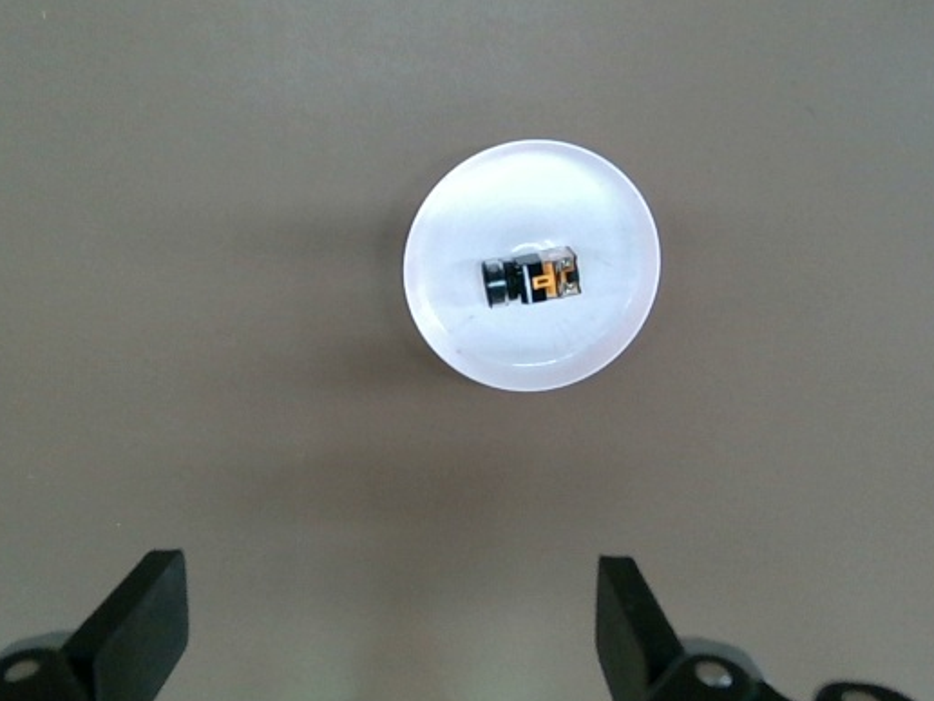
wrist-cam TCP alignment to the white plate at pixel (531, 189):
7.7 cm right, 11.2 cm up
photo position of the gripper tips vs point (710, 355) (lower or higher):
lower
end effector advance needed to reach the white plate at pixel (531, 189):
35.5 cm
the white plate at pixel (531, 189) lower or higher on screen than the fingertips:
higher
